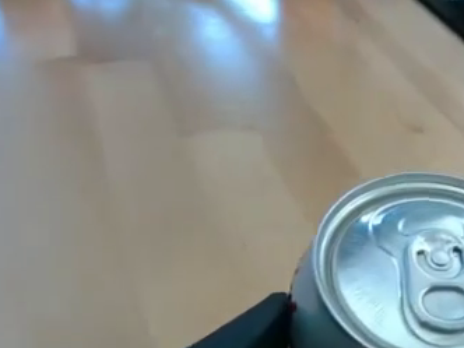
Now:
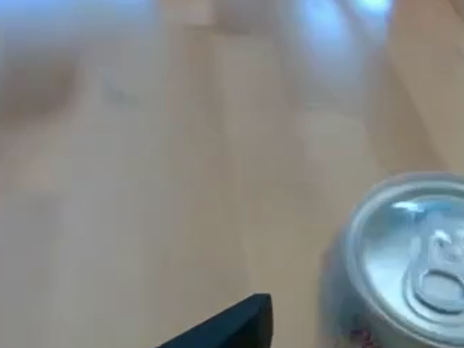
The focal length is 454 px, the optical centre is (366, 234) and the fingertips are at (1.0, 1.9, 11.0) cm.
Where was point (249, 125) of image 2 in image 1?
[133, 159]
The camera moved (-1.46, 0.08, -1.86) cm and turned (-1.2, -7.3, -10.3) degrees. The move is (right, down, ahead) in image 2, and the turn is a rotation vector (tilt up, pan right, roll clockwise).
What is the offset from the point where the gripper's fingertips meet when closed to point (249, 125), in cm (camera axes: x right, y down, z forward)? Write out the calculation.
Match in image 1: (133, 159)
Lens distortion: small
With the camera's turn undone = (133, 159) rotated by (1.2, 7.3, 10.3) degrees = (218, 120)
Shift in x = 218 - 249 = -31 px
Pixels from centre = 218 - 366 = -148 px
Depth = (focal length × move right - pixels from centre × move ahead) / shift = (454 × (-1.46) - (-148) × (-1.86)) / (-31) = (-662.84 - 275.28) / (-31) = -938.12 / (-31) = 30.3 cm
Right of the camera = (x - centre x) × depth / focal length = (249 - 366) × 30.3 / 454 = -7.8 cm
Down from the camera = (y - centre y) × depth / focal length = (125 - 234) × 30.3 / 454 = -7.3 cm
From the fingertips = (right, down, depth) - fingertips = (-7.8, -7.3, 30.3) - (1.0, 1.9, 11.0) = (-8.8, -9.2, 19.3) cm
Between the fingers? no
